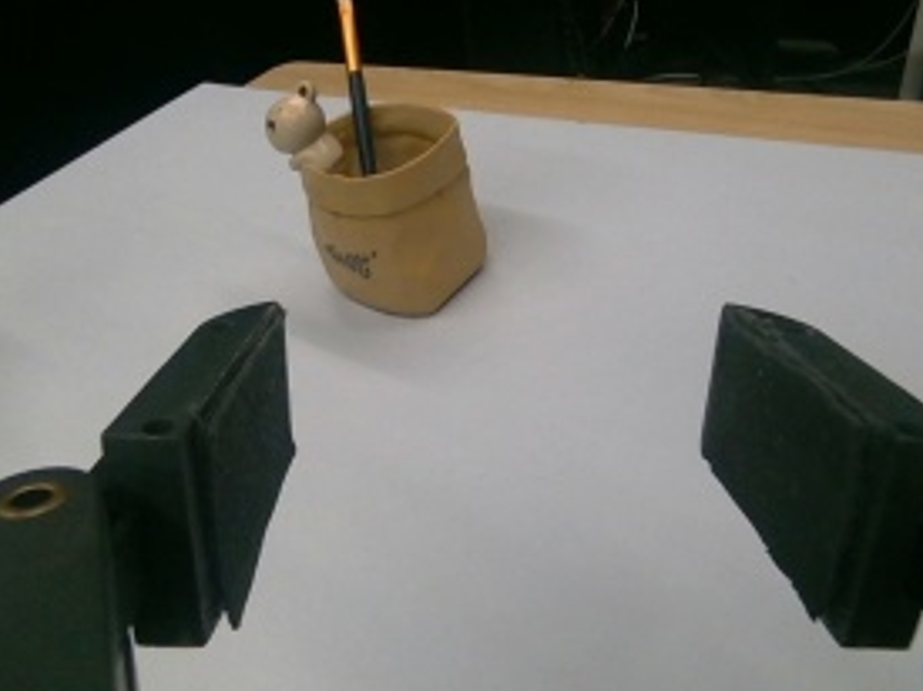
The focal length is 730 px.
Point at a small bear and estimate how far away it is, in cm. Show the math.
Pixel: (297, 132)
Edge pixels: (284, 97), (316, 168)
Size in the image = √((316 - 284)² + (168 - 97)²) = 78 px
True size ≈ 3.2 cm
Distance = focal length · true size / size in the image = 730 · 3.2 / 78 = 29.9 cm
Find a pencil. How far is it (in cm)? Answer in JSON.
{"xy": [350, 35], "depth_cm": 34.3}
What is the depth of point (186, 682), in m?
0.234
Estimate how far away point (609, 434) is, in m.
0.271
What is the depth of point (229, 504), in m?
0.081
